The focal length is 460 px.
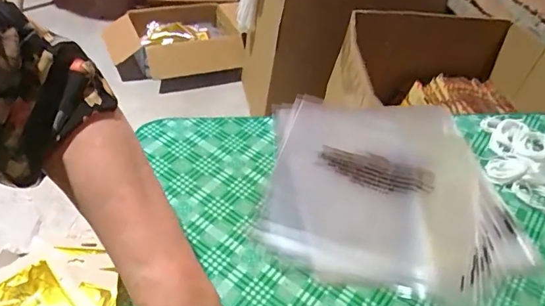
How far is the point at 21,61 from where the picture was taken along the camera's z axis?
291mm

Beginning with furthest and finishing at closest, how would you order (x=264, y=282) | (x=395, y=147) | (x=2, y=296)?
(x=2, y=296) → (x=395, y=147) → (x=264, y=282)

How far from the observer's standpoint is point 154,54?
1.656 m

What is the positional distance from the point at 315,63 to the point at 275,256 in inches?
40.56

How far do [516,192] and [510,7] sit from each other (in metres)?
0.874

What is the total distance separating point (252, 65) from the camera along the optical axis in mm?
1623

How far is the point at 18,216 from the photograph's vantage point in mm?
1181

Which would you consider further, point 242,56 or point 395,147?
point 242,56

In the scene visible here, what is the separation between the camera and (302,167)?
0.484m

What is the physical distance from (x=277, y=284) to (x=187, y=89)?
1319 millimetres

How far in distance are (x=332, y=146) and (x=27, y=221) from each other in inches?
39.59

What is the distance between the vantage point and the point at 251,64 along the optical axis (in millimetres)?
1632

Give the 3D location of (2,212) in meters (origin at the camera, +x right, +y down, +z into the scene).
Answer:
(-0.731, 0.162, 1.181)

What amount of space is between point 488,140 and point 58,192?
105.7cm

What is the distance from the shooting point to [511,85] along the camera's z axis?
1134 millimetres

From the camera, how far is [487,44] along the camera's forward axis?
1138 millimetres

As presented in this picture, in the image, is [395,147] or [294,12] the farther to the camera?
[294,12]

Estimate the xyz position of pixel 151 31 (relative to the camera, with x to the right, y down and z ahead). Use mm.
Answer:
(-467, -471, 1737)

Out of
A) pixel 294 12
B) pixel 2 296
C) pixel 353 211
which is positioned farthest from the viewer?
pixel 294 12

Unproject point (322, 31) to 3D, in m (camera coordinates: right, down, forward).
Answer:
(0.132, -0.324, 1.243)

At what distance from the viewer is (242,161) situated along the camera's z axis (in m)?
0.481

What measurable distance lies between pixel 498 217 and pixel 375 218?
12.3cm
